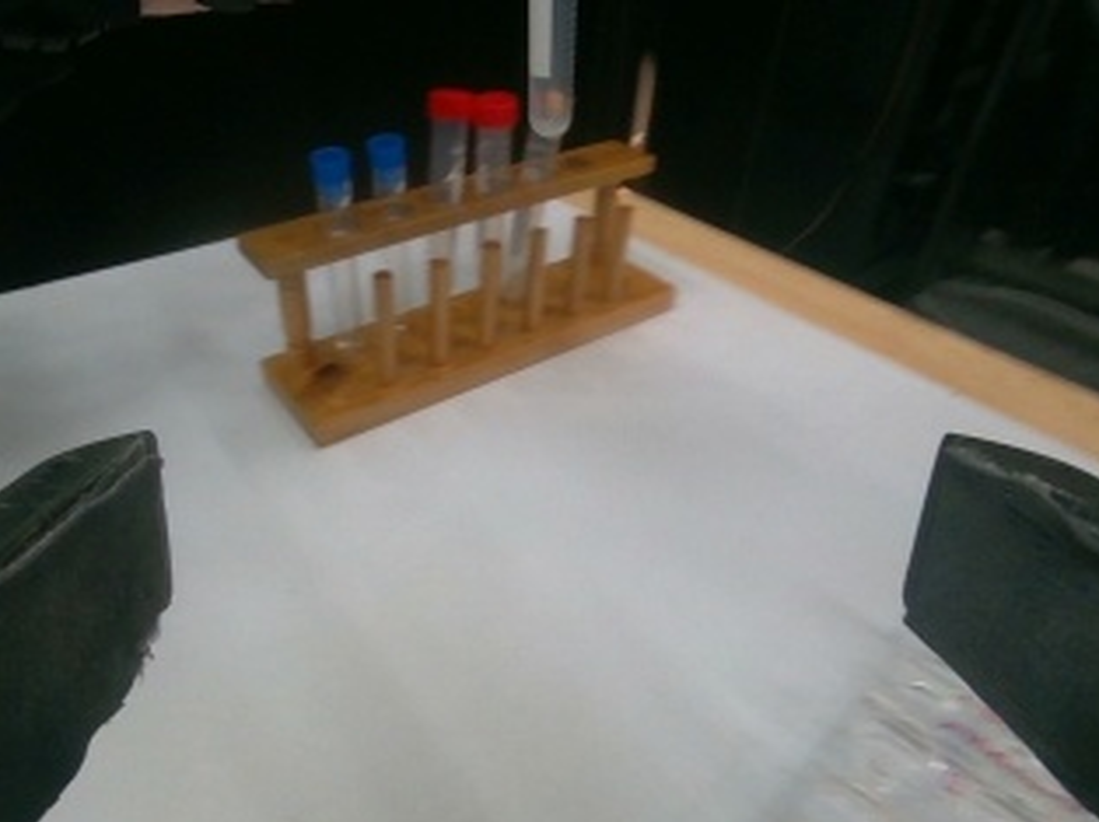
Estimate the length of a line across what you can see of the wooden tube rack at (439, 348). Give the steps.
Real size: about 19.4 cm
Edges: (284, 338), (624, 253)
Size in pixels = sqrt((624 - 284)^2 + (338 - 253)^2) = 350 px
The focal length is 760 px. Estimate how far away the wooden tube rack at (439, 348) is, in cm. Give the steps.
Distance = focal length * real size / size in pixels = 760 * 19.4 / 350 = 42.1 cm
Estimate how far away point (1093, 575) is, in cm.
6.7
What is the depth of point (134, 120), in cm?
86.7
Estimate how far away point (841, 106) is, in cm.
131.9
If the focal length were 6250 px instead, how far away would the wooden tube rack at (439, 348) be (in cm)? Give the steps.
Distance = focal length * real size / size in pixels = 6250 * 19.4 / 350 = 346.4 cm
